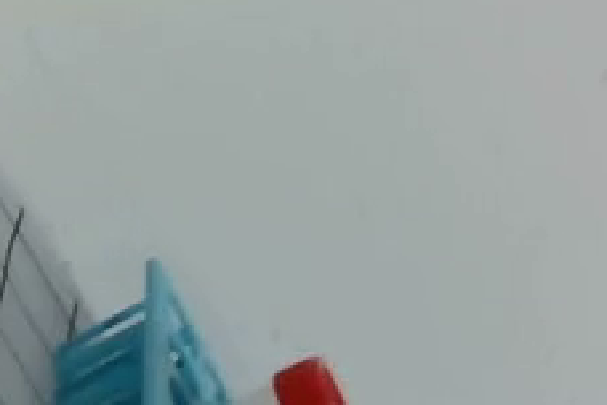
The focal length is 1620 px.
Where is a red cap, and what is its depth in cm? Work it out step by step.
Pixel: (304, 387)
Edge pixels: (272, 387), (339, 387)
Apparent span = 339 - 272 = 67 px
Actual span ≈ 2.2 cm
Depth = focal length × actual span / apparent span = 1620 × 2.2 / 67 = 53.2 cm
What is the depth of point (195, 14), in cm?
65.8
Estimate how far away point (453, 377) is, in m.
0.734
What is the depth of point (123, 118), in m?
0.679
